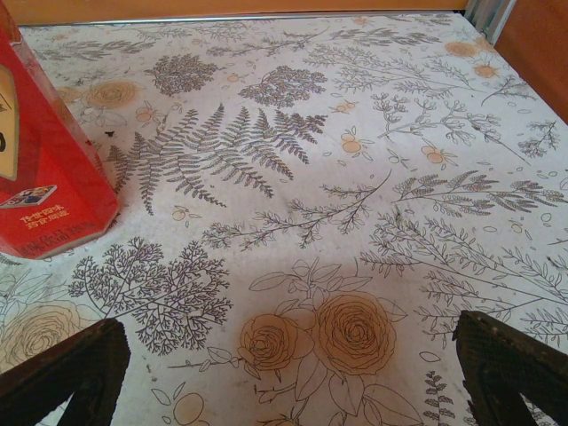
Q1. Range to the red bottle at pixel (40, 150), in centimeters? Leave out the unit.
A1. 14.1

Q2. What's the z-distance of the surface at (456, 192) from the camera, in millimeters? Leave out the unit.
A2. 219

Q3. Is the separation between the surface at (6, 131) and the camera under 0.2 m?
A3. yep

